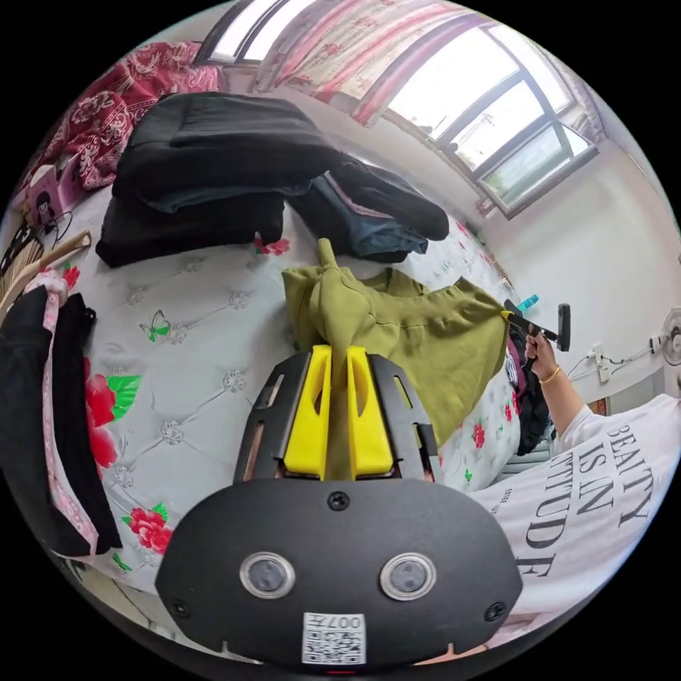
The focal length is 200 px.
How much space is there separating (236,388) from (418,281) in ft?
2.005

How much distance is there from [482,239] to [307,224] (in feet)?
7.221

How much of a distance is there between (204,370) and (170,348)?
2.69 inches

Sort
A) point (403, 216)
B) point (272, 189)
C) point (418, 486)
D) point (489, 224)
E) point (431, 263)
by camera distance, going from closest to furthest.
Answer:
point (418, 486), point (272, 189), point (403, 216), point (431, 263), point (489, 224)

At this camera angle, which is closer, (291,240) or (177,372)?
(177,372)

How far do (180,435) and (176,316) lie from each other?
18.8 cm

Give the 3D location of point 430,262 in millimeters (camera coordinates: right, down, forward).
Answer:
(353, -346, 735)

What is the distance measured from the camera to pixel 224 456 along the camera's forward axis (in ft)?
0.744

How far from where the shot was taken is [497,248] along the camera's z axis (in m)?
1.602

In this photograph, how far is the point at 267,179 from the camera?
27.5 centimetres

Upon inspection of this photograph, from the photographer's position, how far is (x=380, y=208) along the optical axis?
0.393 metres

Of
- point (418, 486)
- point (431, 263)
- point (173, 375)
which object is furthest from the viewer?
point (431, 263)

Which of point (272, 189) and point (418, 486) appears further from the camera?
point (272, 189)

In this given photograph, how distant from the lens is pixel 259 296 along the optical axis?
0.342 metres

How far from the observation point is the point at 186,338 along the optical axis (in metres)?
0.256

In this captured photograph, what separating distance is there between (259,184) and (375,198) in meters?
0.246

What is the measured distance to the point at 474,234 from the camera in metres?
1.681

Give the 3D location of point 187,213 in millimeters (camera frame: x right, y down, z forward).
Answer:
(-282, -239, 242)

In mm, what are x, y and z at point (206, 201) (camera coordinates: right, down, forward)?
(-248, -260, 250)

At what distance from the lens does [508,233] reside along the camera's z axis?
144.8 centimetres

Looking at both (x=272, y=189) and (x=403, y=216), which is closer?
(x=272, y=189)

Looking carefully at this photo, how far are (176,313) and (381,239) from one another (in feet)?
1.499

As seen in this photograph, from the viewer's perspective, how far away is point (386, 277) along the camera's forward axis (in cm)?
53.1
